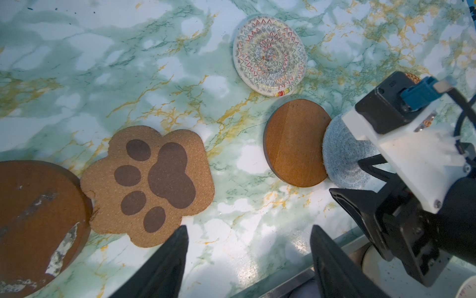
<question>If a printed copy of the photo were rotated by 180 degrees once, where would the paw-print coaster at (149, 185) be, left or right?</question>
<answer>right</answer>
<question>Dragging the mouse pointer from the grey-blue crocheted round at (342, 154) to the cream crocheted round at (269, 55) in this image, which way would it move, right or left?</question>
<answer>left</answer>
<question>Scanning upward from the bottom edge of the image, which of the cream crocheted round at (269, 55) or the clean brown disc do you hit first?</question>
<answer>the clean brown disc</answer>
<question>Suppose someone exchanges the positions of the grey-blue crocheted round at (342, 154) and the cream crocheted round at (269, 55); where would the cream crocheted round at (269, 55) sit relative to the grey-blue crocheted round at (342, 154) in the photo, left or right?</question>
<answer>right</answer>
